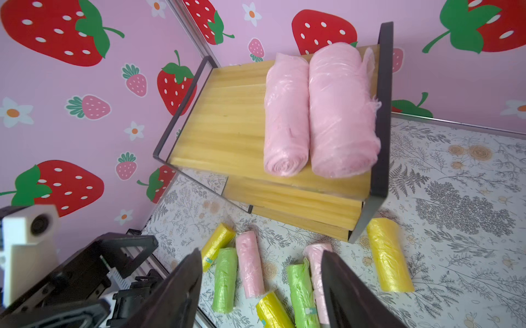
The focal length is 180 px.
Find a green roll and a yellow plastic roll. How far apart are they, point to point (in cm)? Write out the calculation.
Green roll: at (302, 295), depth ~ 40.4 cm
Yellow plastic roll: at (382, 228), depth ~ 40.7 cm
Gap across the image ~ 22.4 cm
Depth gap = 40.7 - 40.4 = 0.3 cm
Distance = sqrt(gap across the image**2 + depth gap**2) = sqrt(22.4**2 + 0.3**2) = 22.4 cm
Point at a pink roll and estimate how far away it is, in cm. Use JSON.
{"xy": [344, 139], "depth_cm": 15.5}
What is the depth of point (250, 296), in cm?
44.3
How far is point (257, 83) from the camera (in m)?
0.303
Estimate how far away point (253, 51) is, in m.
0.666
